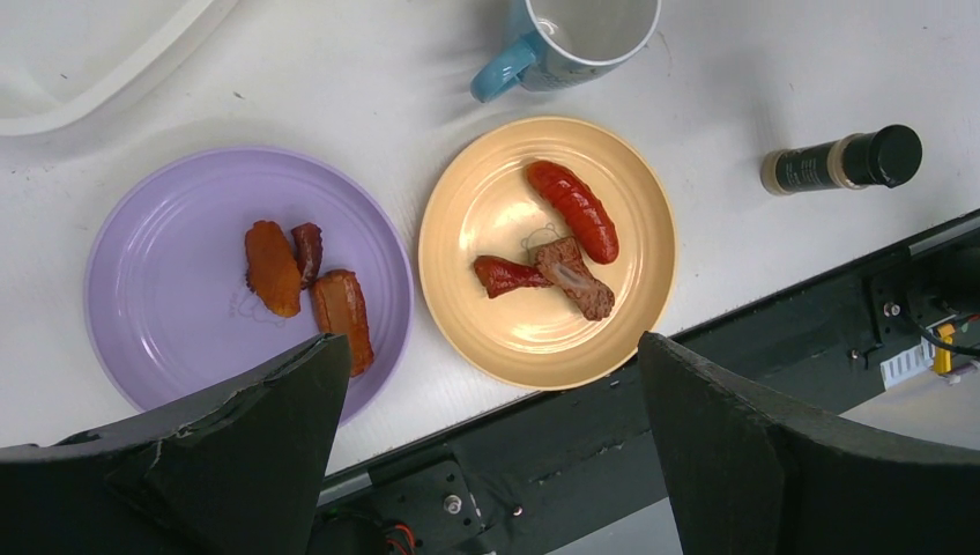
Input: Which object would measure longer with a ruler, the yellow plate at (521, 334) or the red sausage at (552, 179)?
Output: yellow plate
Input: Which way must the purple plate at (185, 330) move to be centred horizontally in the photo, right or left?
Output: right
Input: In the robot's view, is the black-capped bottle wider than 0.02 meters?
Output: Yep
